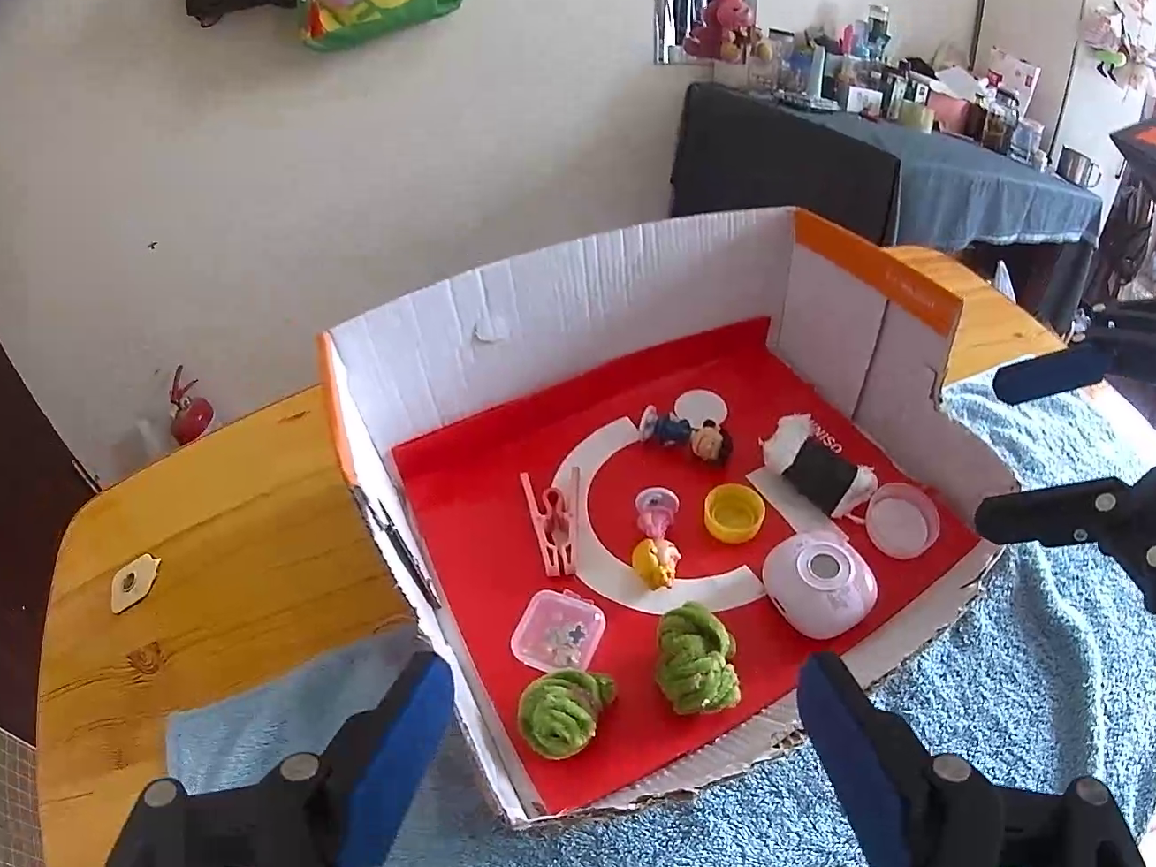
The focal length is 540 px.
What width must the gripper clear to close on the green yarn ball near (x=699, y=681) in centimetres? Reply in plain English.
The estimated width of the green yarn ball near (x=699, y=681) is 3.0cm.

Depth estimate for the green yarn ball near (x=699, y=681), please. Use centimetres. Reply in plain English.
In this image, the depth of the green yarn ball near (x=699, y=681) is roughly 18.8cm.

